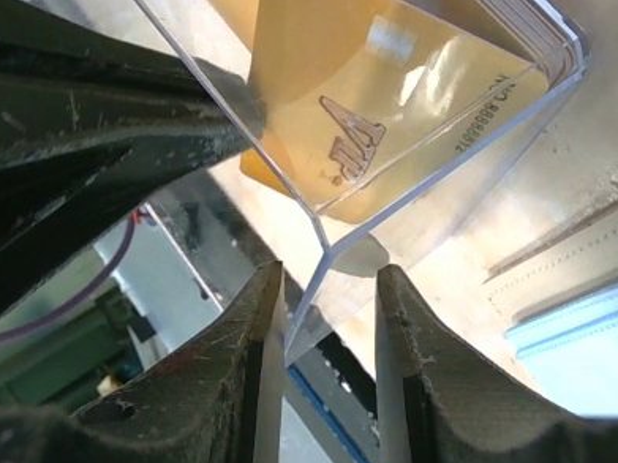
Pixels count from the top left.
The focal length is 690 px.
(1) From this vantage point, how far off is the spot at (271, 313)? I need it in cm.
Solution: 11.1 centimetres
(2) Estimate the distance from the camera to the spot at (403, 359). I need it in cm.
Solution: 9.3 centimetres
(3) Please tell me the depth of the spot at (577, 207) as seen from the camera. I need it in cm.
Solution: 14.2 centimetres
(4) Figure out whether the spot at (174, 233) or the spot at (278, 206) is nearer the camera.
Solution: the spot at (278, 206)
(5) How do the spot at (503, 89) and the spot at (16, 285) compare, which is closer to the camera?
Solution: the spot at (503, 89)
